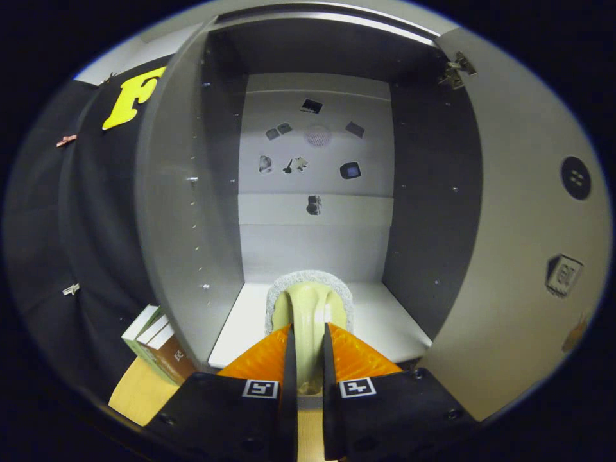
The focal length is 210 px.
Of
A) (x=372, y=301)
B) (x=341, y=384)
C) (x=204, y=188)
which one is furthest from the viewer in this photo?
(x=372, y=301)

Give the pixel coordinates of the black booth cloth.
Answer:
(67, 217)

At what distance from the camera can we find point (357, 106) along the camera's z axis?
1.288 feet

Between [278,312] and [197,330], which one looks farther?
[197,330]

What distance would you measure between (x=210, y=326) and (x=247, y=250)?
244 mm

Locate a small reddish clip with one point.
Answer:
[66,140]

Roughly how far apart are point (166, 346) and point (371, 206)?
54.1 cm

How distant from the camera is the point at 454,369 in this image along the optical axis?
16.3 cm

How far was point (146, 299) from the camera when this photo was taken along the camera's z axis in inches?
19.25

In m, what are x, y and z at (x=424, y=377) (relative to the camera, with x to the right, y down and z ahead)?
(0.050, 0.072, 0.058)

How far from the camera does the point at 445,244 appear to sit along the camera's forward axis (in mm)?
259

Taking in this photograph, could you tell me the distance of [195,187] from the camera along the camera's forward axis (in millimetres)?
230

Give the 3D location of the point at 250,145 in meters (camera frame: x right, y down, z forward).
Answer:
(-0.123, -0.210, 0.406)

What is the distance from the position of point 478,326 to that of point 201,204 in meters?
0.385

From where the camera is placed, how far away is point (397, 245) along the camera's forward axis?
0.432 metres

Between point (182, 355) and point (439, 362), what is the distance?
0.456 metres

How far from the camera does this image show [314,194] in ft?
1.453

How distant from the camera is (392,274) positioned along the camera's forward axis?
0.446m

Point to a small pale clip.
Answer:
[71,290]

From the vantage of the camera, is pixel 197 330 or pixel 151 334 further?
pixel 151 334
